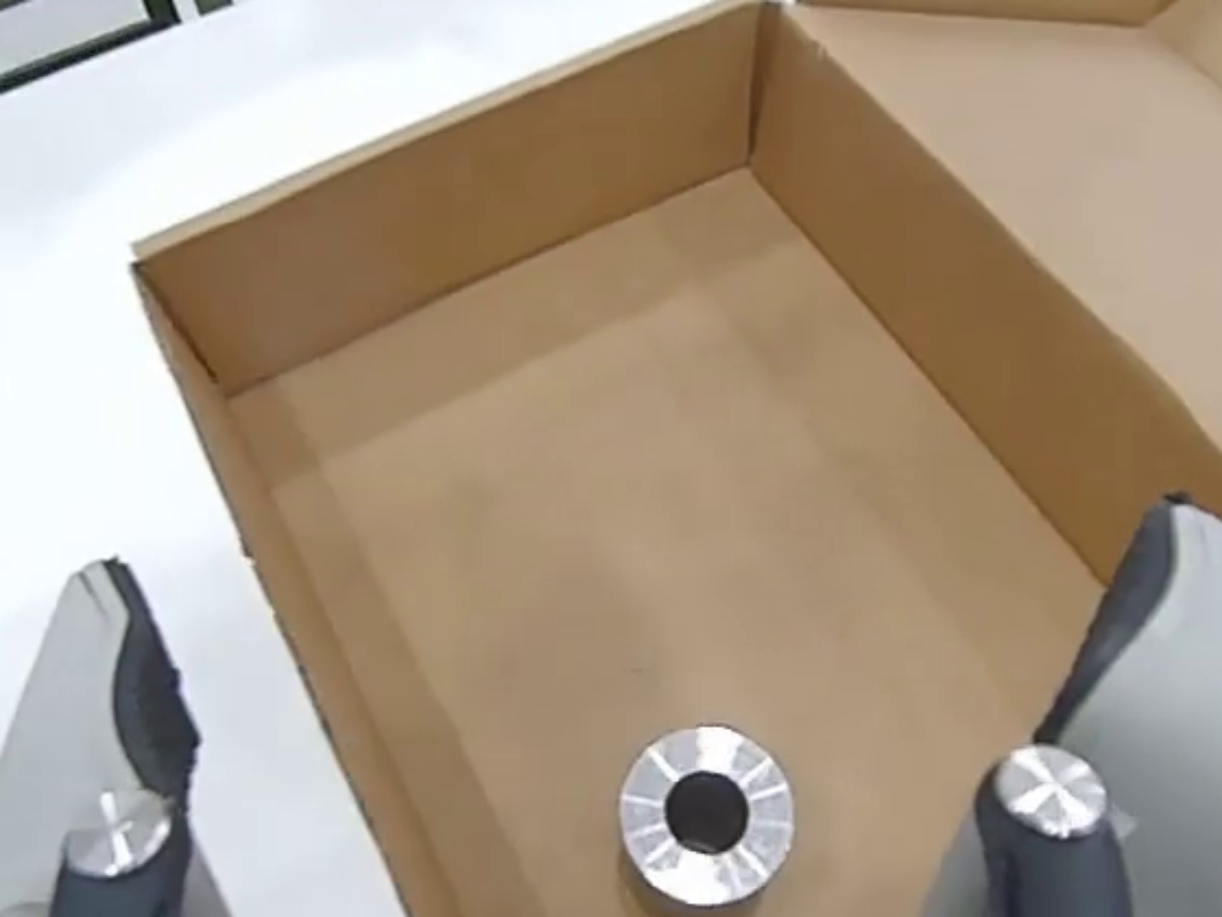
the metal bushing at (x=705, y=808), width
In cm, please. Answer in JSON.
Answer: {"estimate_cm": 3.7}
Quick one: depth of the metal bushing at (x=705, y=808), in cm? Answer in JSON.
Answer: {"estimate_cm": 23.1}
